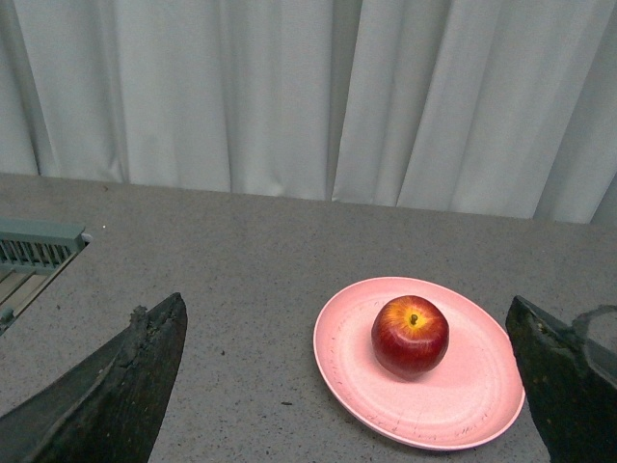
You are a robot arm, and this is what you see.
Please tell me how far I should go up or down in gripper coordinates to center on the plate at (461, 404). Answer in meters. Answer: down by 0.275
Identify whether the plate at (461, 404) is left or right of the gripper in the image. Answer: right
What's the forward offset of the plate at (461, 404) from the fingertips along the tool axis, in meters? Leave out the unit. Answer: 0.173
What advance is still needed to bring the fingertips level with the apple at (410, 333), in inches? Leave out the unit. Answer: 7.9
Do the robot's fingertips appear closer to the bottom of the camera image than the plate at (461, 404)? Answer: no
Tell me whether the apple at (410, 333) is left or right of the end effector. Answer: right
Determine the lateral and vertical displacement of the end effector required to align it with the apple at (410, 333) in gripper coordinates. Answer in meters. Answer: right by 0.091; down by 0.204
